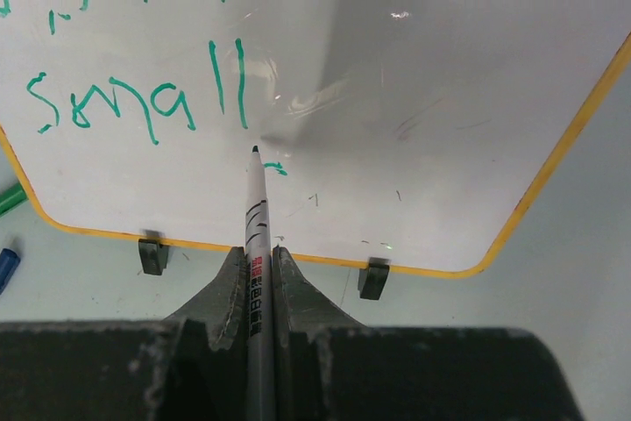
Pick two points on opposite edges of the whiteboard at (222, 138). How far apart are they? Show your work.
True size ≈ 30.0 cm
Edge pixels: (0, 138), (573, 138)
Size in the image = 573 - 0 = 573 px
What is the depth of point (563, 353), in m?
0.256
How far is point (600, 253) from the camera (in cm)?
25.8
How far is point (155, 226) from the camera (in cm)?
25.3
